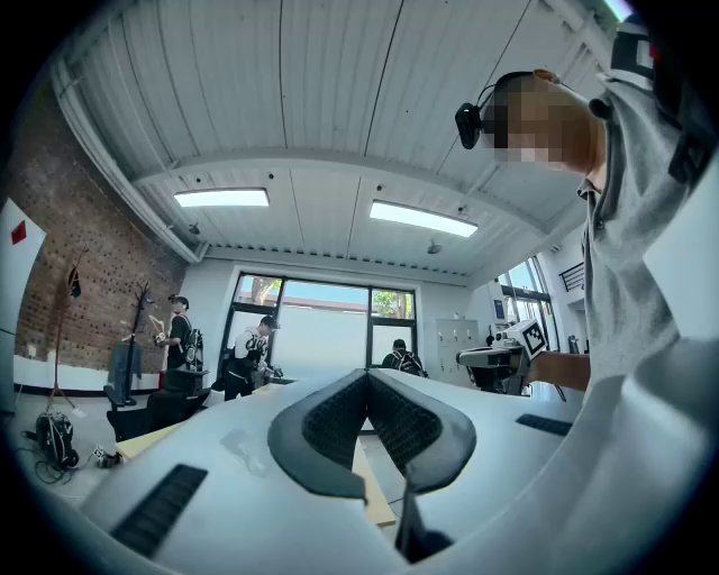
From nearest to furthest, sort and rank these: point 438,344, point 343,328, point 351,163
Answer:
point 351,163
point 438,344
point 343,328

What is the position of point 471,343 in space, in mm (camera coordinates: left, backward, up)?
(-1811, -2513, -957)

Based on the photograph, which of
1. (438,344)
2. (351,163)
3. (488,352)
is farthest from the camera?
(438,344)

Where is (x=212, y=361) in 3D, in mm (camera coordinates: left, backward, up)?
(2498, -2128, -1237)

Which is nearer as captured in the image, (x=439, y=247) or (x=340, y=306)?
(x=439, y=247)

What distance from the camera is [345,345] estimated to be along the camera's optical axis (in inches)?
114.60

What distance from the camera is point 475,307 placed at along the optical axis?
337.1 cm

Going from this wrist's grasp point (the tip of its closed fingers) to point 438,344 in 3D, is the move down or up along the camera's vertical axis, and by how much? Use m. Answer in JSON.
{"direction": "down", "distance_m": 0.833}

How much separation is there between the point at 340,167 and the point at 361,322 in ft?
8.218

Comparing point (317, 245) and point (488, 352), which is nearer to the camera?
point (488, 352)

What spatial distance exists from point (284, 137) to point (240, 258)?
2.337 m

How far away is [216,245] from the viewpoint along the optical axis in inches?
103.43

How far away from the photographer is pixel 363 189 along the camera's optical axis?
5.453 feet

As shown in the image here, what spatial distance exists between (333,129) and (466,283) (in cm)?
365.4

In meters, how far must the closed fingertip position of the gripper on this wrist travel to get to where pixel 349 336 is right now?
3.010

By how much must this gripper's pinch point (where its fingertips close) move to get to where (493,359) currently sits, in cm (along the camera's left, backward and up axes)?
(-23.3, -14.6, -8.3)

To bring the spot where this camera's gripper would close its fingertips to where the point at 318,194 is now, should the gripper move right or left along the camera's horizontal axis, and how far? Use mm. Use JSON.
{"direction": "left", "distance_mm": 517}

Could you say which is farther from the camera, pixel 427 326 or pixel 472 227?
pixel 427 326

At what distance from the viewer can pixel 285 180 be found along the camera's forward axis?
1543 mm

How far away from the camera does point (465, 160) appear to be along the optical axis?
1245mm

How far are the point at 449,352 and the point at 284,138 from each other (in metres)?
3.340

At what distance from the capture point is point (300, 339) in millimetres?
2805

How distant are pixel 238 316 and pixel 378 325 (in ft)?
8.562

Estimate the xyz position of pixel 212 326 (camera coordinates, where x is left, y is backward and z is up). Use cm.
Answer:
(254.4, -227.0, -67.1)

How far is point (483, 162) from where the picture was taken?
1.214 m

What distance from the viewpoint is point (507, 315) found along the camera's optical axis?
3.476 meters

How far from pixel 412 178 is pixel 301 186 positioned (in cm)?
115.6
